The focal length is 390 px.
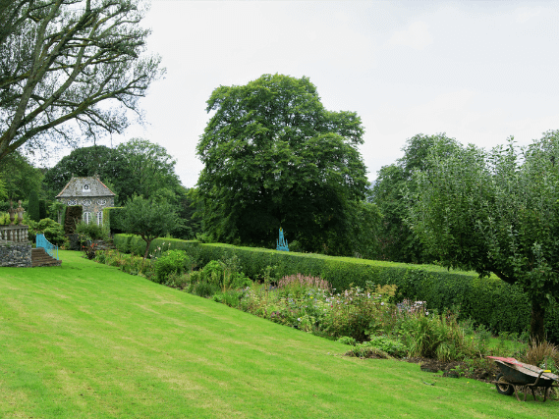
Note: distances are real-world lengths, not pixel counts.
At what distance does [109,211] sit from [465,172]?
39450 millimetres

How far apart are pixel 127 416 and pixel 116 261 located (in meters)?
22.1

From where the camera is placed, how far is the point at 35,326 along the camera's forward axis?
7502 millimetres

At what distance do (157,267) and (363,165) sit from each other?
12555 millimetres

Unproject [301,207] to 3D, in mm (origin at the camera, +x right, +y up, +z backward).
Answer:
(1238, 116, -22467)

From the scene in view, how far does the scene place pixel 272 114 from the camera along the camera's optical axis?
2272 cm

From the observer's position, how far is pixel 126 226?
22.6 meters

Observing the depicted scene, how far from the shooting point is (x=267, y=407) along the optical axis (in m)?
4.80

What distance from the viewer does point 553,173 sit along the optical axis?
237 inches

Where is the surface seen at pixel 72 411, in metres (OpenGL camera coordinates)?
(-2.19, -2.13, -4.14)

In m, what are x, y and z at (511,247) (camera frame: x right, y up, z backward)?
(3.58, -0.59, -6.05)

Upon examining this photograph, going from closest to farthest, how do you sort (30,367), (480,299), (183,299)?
(30,367) → (480,299) → (183,299)

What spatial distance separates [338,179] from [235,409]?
17.0m

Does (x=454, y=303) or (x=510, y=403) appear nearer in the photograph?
(x=510, y=403)

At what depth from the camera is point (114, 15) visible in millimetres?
19306

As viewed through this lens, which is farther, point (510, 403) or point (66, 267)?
point (66, 267)

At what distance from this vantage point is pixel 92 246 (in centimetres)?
2983

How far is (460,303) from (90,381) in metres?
8.20

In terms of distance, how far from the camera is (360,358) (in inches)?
301

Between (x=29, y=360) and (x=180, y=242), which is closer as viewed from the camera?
(x=29, y=360)

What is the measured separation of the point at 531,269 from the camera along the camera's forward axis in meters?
6.21

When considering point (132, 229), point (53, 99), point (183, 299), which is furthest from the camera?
point (132, 229)

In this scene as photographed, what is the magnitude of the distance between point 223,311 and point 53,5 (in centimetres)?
1702
